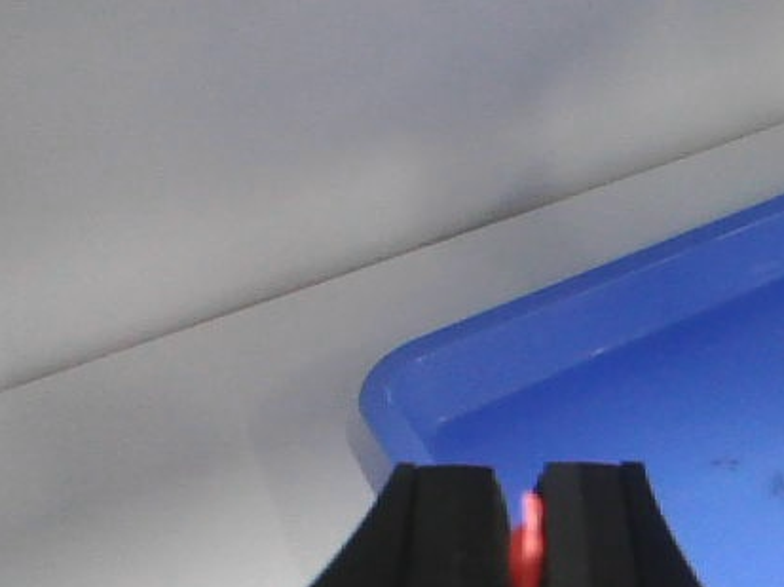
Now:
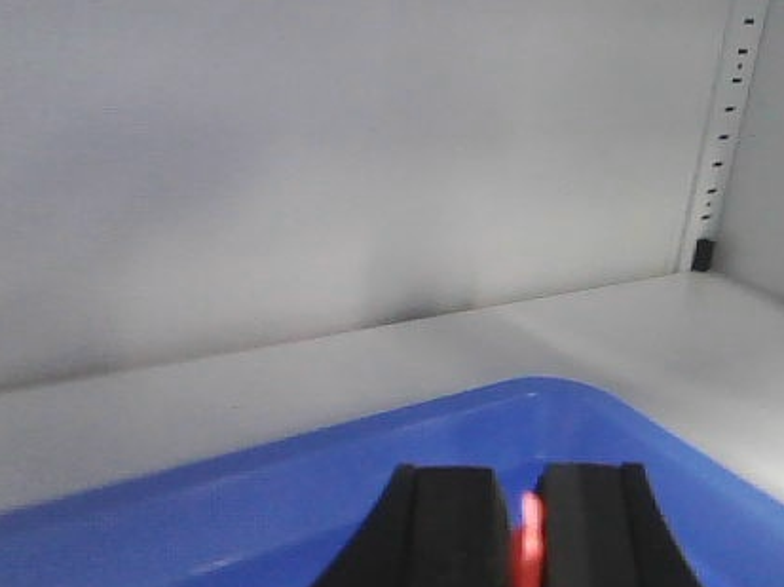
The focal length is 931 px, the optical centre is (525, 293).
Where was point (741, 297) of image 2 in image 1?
out of view
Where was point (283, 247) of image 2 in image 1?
[663, 79]
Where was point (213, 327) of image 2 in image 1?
[618, 156]
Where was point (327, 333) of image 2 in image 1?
[707, 147]
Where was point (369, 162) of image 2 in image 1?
out of view
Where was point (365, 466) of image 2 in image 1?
[773, 238]
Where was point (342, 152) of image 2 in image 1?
out of view
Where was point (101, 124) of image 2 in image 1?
[519, 6]
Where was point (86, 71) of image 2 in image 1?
out of view
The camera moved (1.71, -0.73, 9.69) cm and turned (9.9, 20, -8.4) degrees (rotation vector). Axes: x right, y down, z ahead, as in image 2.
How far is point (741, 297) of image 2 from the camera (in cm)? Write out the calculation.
In image 1: out of view, so can't triangulate
Estimated depth ≈ 65.5 cm
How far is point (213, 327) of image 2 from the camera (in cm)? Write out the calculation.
In image 1: (618, 156)
Lens distortion: small
Without the rotation = (618, 156) rotated by (-9.9, -20, 8.4) degrees = (296, 308)
Disparity in x = 296 - 213 = 83 px
Pixels from centre = 296 - 525 = -229 px
Depth = (focal length · move right - pixels from centre · move ahead) / disparity = (931 · 1.71 - (-229) · 9.69) / 83 = (1592.01 - (-2219.01)) / 83 = 3811.02 / 83 = 45.9 cm
